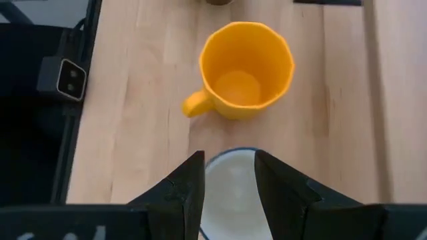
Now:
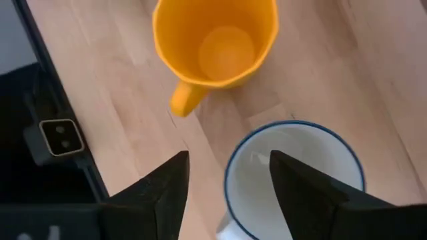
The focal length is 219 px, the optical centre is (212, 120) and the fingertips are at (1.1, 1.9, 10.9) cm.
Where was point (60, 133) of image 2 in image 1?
[71, 76]
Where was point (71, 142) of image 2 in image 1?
[74, 88]
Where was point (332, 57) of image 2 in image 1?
[308, 132]
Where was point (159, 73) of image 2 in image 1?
[179, 78]
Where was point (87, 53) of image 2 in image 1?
[130, 31]
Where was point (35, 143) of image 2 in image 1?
[48, 72]
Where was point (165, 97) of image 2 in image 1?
[174, 99]
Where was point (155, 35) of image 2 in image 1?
[204, 47]
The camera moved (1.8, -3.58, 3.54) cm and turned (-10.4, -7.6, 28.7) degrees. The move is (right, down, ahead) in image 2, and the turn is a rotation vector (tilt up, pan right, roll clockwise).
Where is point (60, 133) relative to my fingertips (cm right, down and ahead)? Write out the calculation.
Same point in image 1: (71, 76)
Lens distortion: small
With the camera's turn undone = (71, 76) rotated by (10.4, 7.6, -28.7) degrees = (93, 104)
Parallax in x = 93 - 60 = 33 px
Pixels from centre = 93 - 212 = -119 px
Depth = (focal length * move right - pixels from centre * move ahead) / parallax = (219 * 1.8 - (-119) * 3.54) / 33 = (394.2 - (-421.26)) / 33 = 815.46 / 33 = 24.7 cm
Right of the camera: about -17.3 cm
Down from the camera: about 1.4 cm
Offset = (right, down, depth) - fingertips = (-17.3, 1.4, 24.7) - (1.1, 1.9, 10.9) = (-18.4, -0.5, 13.8) cm
Between the fingers? no
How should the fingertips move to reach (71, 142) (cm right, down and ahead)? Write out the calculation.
Same point in image 1: (74, 88)
Lens distortion: small
With the camera's turn undone = (74, 88) rotated by (10.4, 7.6, -28.7) degrees = (101, 112)
Parallax in x = 101 - 71 = 30 px
Pixels from centre = 101 - 212 = -111 px
Depth = (focal length * move right - pixels from centre * move ahead) / parallax = (219 * 1.8 - (-111) * 3.54) / 30 = (394.2 - (-392.94)) / 30 = 787.14 / 30 = 26.2 cm
Right of the camera: about -17.1 cm
Down from the camera: about 2.6 cm
Offset = (right, down, depth) - fingertips = (-17.1, 2.6, 26.2) - (1.1, 1.9, 10.9) = (-18.2, 0.7, 15.3) cm
Between the fingers? no
